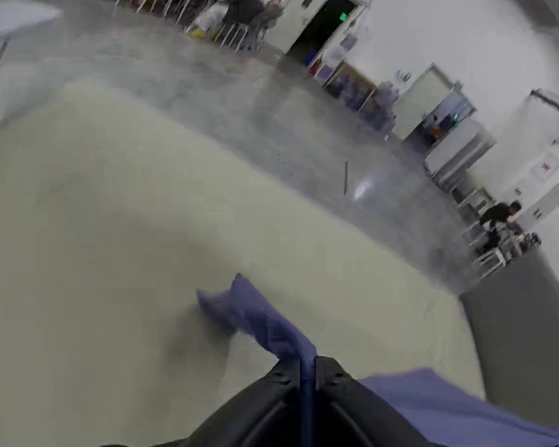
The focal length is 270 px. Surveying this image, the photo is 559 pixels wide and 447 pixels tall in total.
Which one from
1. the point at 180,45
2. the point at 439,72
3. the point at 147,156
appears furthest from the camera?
the point at 439,72

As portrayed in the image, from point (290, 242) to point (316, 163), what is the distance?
1.873 metres

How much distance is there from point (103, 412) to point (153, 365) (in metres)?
0.121

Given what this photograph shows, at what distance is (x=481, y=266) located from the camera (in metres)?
3.787

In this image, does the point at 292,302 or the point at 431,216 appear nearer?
the point at 292,302

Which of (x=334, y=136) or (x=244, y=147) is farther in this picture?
(x=334, y=136)

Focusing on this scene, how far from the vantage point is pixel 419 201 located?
3.750m

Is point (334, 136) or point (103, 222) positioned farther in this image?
point (334, 136)

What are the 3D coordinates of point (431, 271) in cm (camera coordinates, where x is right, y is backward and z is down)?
(152.1, -242.9, 47.0)

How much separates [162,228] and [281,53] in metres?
6.622

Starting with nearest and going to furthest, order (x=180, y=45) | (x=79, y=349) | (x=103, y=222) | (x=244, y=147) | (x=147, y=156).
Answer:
1. (x=79, y=349)
2. (x=103, y=222)
3. (x=147, y=156)
4. (x=244, y=147)
5. (x=180, y=45)

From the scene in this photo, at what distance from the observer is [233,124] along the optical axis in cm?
214.9

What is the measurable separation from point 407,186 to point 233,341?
4.127 m

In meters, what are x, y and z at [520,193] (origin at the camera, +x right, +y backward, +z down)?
(6.555, -5.534, -0.968)

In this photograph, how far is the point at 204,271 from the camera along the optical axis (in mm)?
565

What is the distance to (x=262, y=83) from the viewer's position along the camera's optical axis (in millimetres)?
3358

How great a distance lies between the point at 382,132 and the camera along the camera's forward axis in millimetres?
5553

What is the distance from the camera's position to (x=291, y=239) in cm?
78.9

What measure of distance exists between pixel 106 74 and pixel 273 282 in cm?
215.0

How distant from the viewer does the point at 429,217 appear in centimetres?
356.3

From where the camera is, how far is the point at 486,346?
2.898ft

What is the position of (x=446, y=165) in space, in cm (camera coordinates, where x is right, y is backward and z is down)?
(384.2, -548.1, -141.4)

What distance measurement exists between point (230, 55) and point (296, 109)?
1.460m
